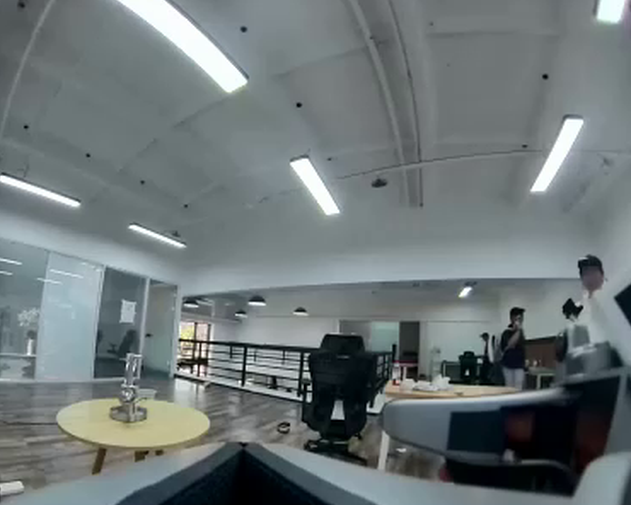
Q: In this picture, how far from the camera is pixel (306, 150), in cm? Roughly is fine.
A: Pixel (306, 150) sits about 392 cm away.
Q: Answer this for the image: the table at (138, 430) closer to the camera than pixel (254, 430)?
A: yes
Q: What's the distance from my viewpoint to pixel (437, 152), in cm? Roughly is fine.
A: I'd estimate 366 cm.
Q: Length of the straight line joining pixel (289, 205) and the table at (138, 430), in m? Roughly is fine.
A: It comes to 5.05 m.
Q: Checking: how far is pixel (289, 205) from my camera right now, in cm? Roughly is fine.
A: 539 cm from the camera.
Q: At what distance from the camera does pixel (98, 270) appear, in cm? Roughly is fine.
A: It's about 400 cm away.
